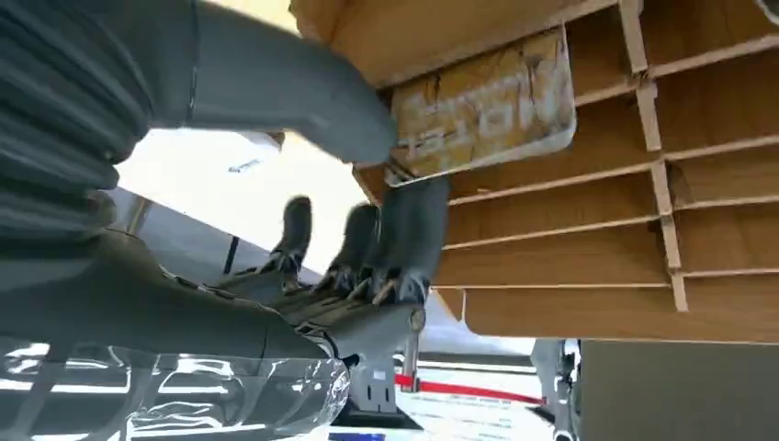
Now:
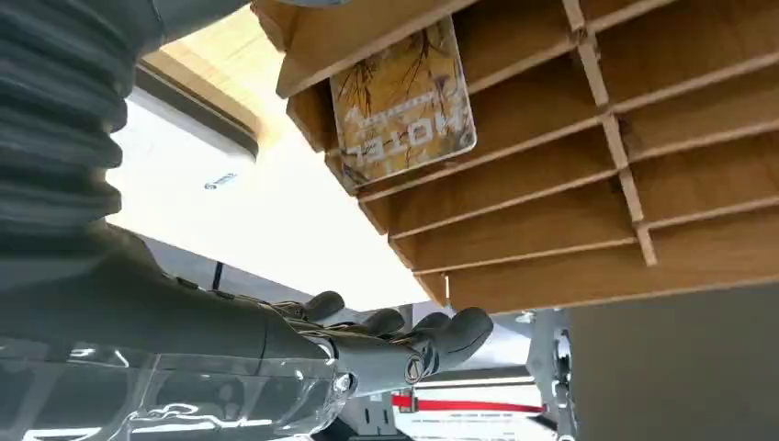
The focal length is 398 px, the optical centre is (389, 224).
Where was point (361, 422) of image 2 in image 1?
[363, 397]
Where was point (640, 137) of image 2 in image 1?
[690, 188]
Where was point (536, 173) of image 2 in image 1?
[573, 208]
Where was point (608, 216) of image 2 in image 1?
[645, 256]
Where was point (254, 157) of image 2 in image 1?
[279, 146]
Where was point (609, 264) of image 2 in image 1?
[636, 303]
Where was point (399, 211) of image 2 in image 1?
hidden
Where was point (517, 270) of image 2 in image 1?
[539, 296]
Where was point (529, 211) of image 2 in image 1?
[559, 240]
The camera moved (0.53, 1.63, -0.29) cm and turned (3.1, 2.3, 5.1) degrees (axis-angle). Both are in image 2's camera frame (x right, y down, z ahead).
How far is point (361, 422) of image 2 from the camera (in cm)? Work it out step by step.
Match in image 1: (363, 397)
Lens distortion: small
Without the rotation = (363, 397) rotated by (-3.1, -2.3, -5.1) degrees = (363, 426)
Disparity in y = 426 − 422 = 4 px, too small to triangulate
Estimated depth ≈ 133.5 cm
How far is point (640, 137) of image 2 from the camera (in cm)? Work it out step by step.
Match in image 1: (690, 188)
Lens distortion: small
Without the rotation = (690, 188) rotated by (-3.1, -2.3, -5.1) degrees = (661, 185)
Disparity in y = 185 − 137 = 48 px
Pixels from centre = 185 − 224 = -39 px
Depth = (focal length × move down − pixels from centre × move ahead) ÷ disparity = (398 × 1.63 − (-39) × (-0.29)) ÷ 48 = (648.74 − 11.31) ÷ 48 = 637.43 ÷ 48 = 13.3 cm
